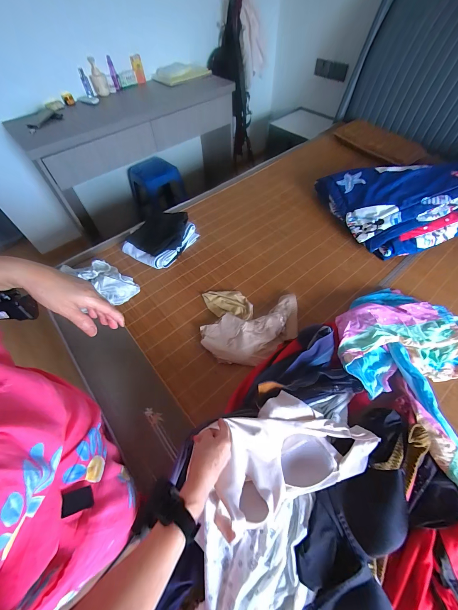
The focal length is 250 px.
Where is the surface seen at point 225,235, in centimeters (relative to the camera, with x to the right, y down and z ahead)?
(-1.7, -30.6, 109.1)

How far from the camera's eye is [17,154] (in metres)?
1.720

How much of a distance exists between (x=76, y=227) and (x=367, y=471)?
7.665 ft

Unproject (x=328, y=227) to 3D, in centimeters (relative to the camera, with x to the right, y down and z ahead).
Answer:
(44.0, -34.1, 108.5)

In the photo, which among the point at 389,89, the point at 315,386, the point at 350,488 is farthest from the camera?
the point at 389,89

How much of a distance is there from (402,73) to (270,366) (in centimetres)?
182.8

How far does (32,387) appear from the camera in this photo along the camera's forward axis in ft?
0.898

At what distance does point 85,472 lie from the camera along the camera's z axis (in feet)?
1.082

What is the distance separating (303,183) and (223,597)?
148.4 centimetres

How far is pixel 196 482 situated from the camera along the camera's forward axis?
37.1 centimetres

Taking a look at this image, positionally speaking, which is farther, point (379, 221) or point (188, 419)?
point (379, 221)

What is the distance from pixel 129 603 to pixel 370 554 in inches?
17.27

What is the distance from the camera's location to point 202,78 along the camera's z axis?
1636mm

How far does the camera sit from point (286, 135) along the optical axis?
2.090 metres

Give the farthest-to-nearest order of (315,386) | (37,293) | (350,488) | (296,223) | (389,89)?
(389,89)
(296,223)
(315,386)
(350,488)
(37,293)

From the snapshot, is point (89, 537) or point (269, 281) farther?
point (269, 281)

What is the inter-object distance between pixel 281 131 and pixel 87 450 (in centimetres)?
251.8

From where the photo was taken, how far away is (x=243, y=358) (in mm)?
740

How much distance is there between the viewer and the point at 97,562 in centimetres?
38.7

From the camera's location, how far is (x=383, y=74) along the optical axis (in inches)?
55.45

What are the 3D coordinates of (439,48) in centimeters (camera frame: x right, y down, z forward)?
(105.3, -128.8, 123.5)

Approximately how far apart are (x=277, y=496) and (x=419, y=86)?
2001 mm

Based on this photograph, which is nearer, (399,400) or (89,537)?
(89,537)
